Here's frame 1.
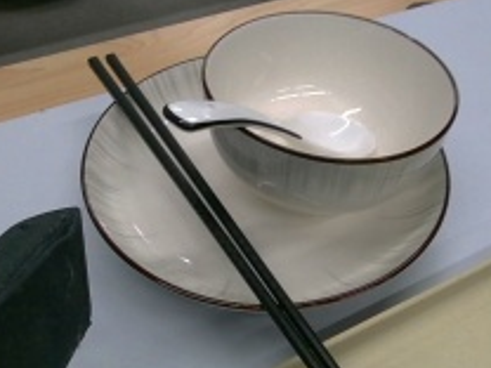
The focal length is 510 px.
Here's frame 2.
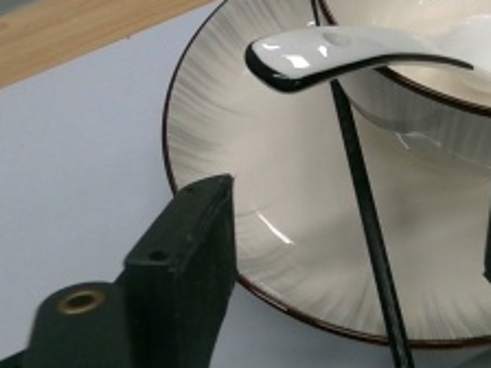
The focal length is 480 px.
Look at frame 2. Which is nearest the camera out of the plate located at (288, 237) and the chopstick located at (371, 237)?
The chopstick.
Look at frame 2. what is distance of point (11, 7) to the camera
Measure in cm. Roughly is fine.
122cm.
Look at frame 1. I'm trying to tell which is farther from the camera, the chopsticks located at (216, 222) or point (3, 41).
Point (3, 41).
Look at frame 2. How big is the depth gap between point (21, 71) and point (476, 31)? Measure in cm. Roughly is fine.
13cm.
